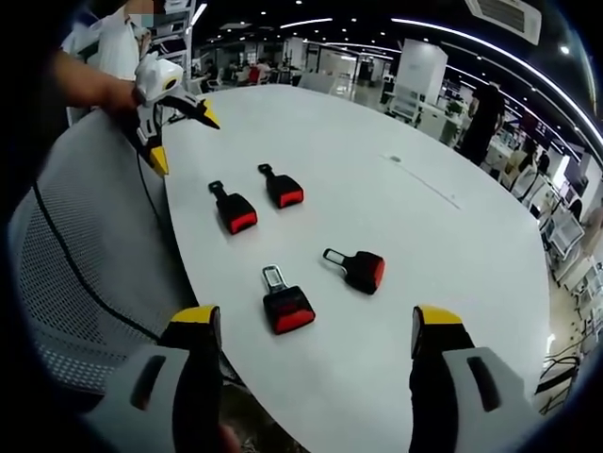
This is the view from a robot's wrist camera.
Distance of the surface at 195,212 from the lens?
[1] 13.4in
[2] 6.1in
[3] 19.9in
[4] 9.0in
1
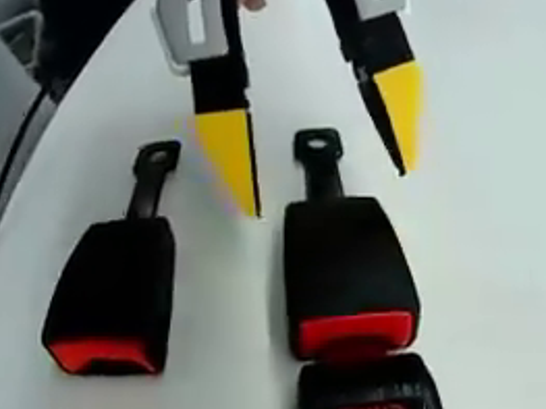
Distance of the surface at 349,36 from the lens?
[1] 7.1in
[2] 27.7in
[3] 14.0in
1
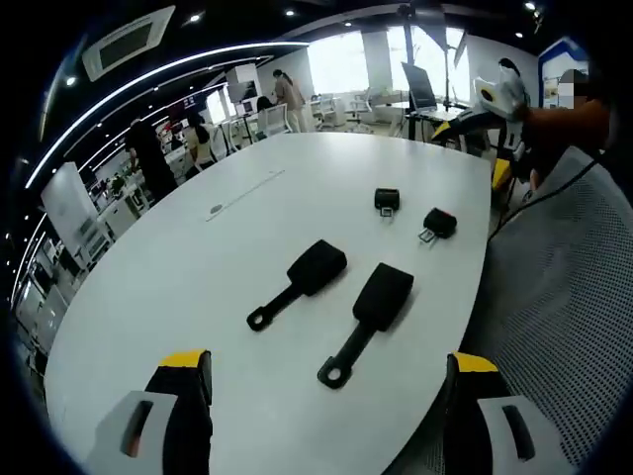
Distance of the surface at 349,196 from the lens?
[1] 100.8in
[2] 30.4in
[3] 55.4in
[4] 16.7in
4
